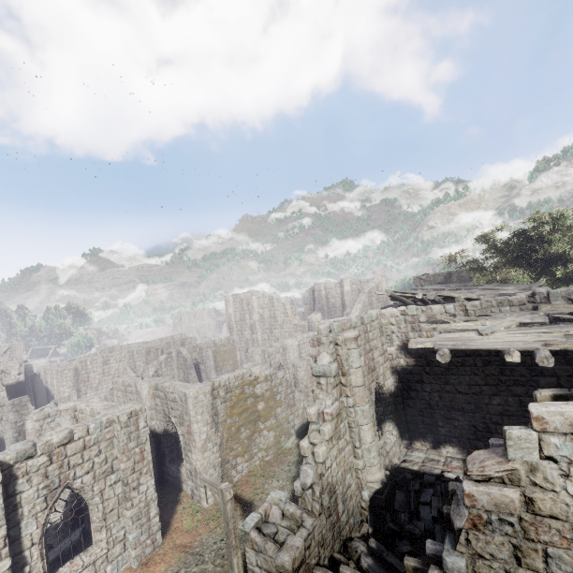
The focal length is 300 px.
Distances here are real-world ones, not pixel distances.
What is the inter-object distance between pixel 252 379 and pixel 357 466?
33.4 ft

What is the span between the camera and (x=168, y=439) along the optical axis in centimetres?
1841

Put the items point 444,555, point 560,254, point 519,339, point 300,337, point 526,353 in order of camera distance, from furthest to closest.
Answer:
1. point 300,337
2. point 560,254
3. point 526,353
4. point 519,339
5. point 444,555

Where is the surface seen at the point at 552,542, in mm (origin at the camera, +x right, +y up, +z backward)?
(3860, -3731, -4332)

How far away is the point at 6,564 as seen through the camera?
9225 mm

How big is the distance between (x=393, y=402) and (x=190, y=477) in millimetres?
11593

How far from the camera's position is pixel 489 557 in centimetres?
474

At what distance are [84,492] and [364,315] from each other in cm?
1372

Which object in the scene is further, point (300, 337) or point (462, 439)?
point (300, 337)

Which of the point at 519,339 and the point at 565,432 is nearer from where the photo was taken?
the point at 565,432

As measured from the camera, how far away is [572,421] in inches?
163

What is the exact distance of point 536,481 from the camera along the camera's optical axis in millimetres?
4404

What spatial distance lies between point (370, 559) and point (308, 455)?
296cm

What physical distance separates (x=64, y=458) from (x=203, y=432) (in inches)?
249

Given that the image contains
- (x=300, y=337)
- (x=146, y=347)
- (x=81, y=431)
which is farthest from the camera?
(x=146, y=347)

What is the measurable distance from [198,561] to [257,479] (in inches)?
209

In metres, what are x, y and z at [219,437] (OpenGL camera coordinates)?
(-3.82, -8.68, -16.91)

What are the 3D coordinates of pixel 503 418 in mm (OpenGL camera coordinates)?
(9223, -5695, -12773)

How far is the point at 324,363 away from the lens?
10.3 metres

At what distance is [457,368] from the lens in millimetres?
13707

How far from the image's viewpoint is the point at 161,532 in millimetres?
14172

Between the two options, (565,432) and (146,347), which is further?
(146,347)

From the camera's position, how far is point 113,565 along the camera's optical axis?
11980 mm
